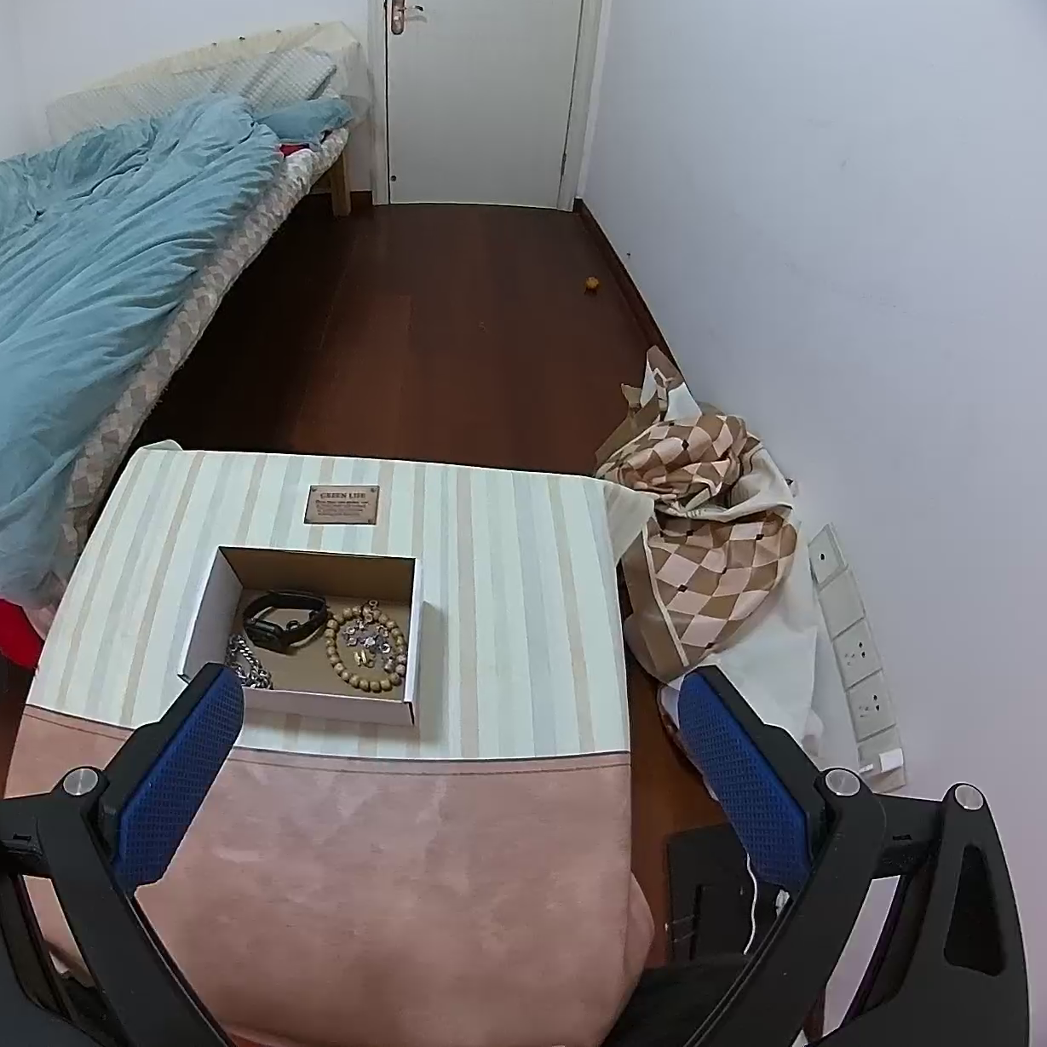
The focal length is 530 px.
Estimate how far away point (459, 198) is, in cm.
211.1
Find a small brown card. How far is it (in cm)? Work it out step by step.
Pixel: (328, 503)
Endpoints: (307, 505), (377, 505)
Apparent span = 377 - 307 = 70 px
Real span ≈ 7.5 cm
Depth = focal length × real span / apparent span = 530 × 7.5 / 70 = 56.8 cm
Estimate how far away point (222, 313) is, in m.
1.535
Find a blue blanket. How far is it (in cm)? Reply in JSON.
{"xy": [44, 283], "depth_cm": 61.7}
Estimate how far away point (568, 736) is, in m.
0.402
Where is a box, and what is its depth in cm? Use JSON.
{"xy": [328, 698], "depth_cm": 35.0}
